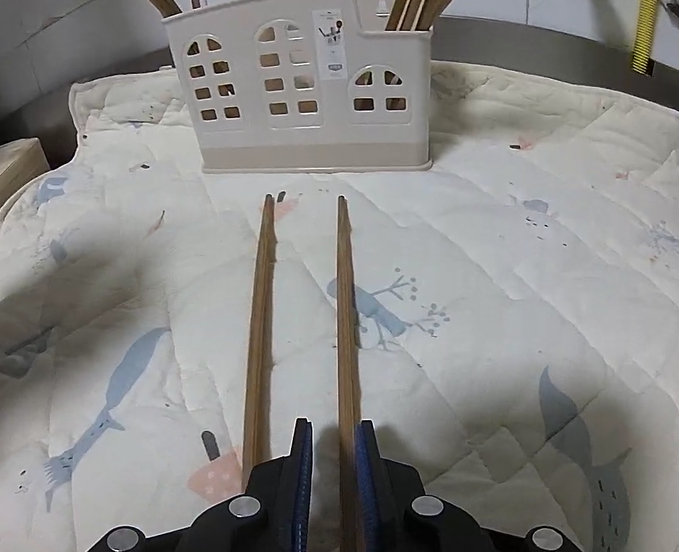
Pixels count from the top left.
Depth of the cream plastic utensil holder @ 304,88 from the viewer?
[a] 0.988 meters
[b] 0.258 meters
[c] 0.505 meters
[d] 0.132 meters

b

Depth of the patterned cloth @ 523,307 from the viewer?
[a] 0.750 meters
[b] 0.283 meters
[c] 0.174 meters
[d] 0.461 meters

c

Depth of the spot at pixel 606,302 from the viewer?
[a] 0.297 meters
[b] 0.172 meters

b

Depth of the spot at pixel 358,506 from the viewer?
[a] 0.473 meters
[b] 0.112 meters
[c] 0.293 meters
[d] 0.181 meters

b

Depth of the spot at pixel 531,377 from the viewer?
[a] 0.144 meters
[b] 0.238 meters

a

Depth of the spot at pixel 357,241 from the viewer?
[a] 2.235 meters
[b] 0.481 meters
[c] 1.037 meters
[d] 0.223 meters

d

